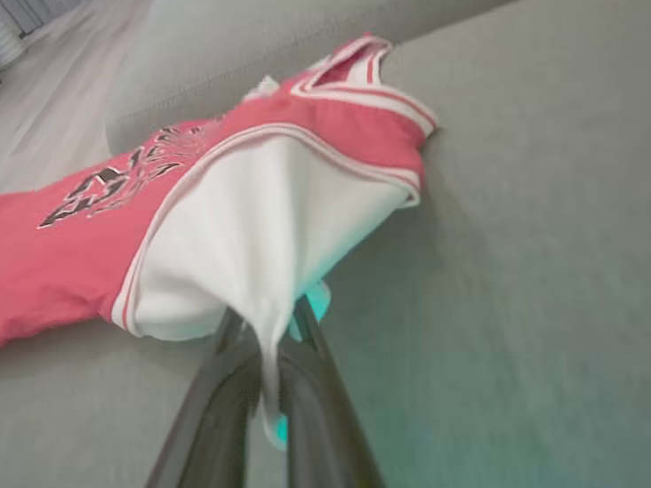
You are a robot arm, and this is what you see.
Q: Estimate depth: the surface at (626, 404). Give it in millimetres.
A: 132
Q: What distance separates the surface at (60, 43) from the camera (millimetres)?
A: 2636
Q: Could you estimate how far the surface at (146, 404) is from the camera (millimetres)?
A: 174
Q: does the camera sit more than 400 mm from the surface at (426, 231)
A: No
